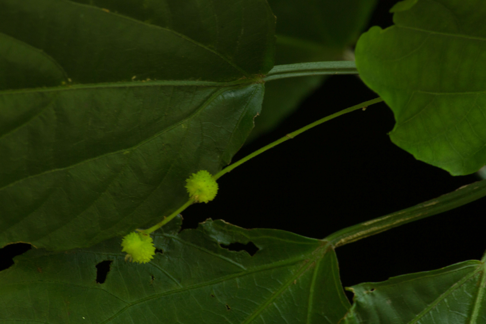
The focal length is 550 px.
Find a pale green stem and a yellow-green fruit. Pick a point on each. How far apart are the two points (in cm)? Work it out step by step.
Pale green stem: pixel (262, 150), depth ≈ 14.6 cm
Yellow-green fruit: pixel (201, 186), depth ≈ 13.6 cm
Difference across the image ≈ 1.8 cm
Depth difference = 14.6 - 13.6 = 1.0 cm
Distance = √(difference across the image² + depth difference²) = √(1.8² + 1.0²) = 2.1 cm
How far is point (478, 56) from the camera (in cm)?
13.6
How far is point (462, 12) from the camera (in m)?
0.131
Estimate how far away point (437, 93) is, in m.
0.136
